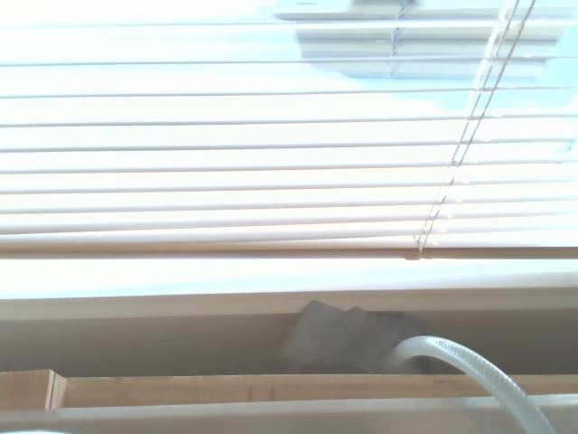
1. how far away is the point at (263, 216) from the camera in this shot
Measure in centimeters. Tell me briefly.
Estimated at 53.0 cm.
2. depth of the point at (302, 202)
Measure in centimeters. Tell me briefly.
About 50.9 cm.
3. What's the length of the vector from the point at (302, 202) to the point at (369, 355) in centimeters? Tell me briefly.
Close to 15.7 cm.
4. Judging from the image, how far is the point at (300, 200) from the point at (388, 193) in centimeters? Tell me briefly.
My estimate is 8.4 cm.
